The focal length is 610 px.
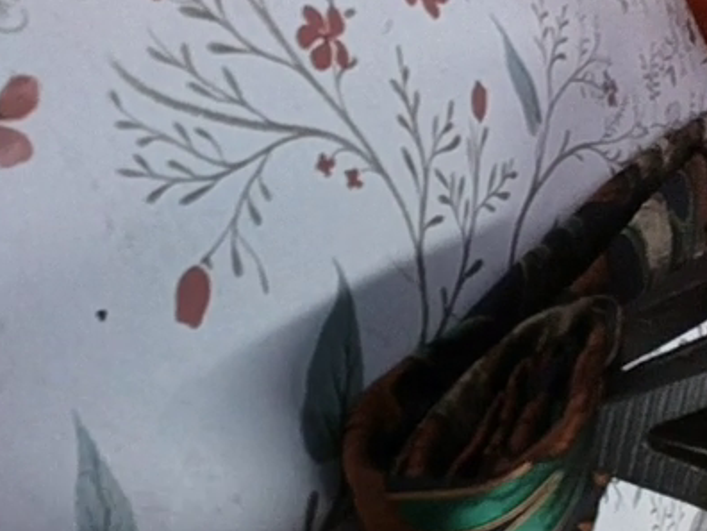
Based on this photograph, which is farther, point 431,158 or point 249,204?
point 431,158

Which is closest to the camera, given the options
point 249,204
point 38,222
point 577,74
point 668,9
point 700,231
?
point 38,222

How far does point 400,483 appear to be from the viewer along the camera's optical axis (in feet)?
0.279

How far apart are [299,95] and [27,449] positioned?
0.066 metres

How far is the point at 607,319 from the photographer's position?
11.4cm

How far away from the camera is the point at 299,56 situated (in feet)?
0.313

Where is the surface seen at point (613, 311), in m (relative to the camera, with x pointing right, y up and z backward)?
(0.053, -0.009, -0.116)

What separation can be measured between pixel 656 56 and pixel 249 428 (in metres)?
0.251

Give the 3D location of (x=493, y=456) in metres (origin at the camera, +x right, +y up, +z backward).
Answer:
(0.021, -0.029, -0.088)

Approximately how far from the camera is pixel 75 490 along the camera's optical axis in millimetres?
66

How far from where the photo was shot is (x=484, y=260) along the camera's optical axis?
0.430ft

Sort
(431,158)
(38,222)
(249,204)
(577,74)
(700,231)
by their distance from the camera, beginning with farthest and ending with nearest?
(700,231) > (577,74) > (431,158) > (249,204) > (38,222)

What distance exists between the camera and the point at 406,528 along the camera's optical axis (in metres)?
0.083

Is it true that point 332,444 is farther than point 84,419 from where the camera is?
Yes

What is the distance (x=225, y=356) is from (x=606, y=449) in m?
0.077

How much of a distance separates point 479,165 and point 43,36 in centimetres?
9.3

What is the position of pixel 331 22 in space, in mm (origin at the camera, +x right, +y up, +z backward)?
(-4, 42, -101)

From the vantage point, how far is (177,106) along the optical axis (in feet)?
0.261

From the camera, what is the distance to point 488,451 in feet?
0.292

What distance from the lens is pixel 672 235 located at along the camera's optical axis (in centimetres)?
19.5

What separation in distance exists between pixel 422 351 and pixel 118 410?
2.36 inches

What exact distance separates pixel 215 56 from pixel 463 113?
62 millimetres

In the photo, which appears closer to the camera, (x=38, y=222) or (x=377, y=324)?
(x=38, y=222)
